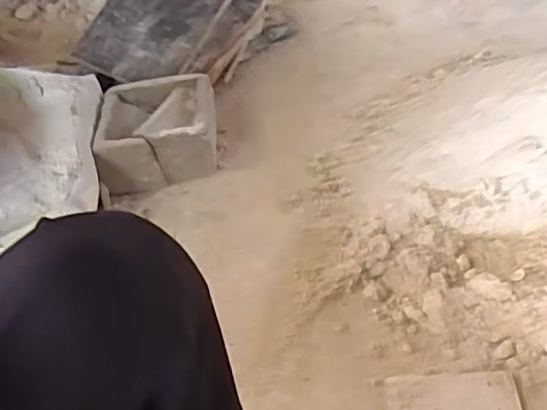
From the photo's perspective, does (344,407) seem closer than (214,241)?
Yes

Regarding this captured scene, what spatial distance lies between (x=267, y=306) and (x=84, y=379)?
57.0cm

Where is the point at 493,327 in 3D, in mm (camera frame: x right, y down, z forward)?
(291, 162, 811)

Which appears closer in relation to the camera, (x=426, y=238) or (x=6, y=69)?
(x=426, y=238)

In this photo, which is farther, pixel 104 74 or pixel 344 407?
pixel 104 74

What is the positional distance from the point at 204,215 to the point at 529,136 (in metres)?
0.504

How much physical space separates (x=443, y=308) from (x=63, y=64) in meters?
0.884

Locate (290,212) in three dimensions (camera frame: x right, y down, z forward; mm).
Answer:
(28, 14, 1009)

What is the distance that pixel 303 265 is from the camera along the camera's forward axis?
3.046ft

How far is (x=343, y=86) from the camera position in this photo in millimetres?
1238

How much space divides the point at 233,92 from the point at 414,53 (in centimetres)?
39.4

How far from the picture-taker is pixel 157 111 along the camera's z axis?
1118 mm

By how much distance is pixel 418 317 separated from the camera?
839 millimetres

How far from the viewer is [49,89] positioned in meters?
1.097

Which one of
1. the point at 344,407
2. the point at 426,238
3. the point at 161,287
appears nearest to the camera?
the point at 161,287

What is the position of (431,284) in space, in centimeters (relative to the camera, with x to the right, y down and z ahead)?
(21.7, 10.9, 84.8)

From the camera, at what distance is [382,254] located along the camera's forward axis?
0.903 meters

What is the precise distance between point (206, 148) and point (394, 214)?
0.314 metres

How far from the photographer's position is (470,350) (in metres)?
0.806

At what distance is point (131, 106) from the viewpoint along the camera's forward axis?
112.7 centimetres

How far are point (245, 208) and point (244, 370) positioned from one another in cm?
28.8

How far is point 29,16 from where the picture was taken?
1422mm

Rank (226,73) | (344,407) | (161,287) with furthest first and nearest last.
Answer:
(226,73)
(344,407)
(161,287)
